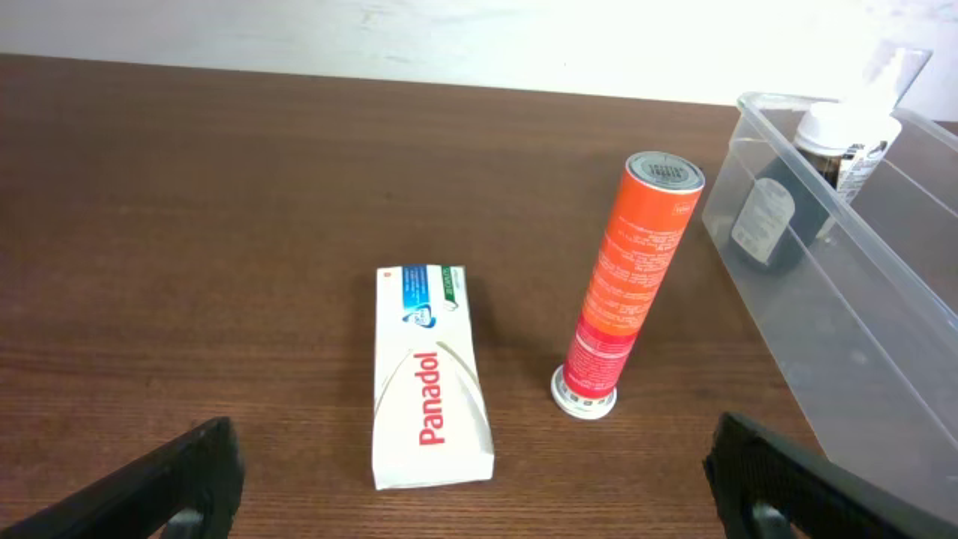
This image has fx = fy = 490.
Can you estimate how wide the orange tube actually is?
Just about 1.1 inches.
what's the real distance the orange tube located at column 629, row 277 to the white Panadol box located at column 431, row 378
Just about 4.0 inches.
